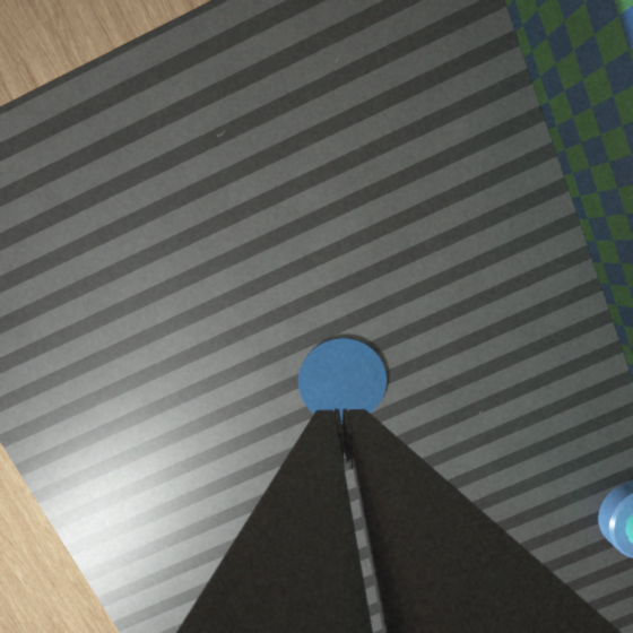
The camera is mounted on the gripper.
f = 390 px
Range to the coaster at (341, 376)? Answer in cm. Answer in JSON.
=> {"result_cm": 42.7}
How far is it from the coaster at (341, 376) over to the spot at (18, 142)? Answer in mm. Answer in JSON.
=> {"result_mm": 400}
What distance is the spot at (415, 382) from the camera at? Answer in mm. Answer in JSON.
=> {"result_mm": 434}
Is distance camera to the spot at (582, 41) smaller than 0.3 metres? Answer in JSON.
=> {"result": false}
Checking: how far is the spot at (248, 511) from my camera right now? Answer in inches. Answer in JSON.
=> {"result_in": 17.9}
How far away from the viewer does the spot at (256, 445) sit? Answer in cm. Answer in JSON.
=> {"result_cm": 44.2}
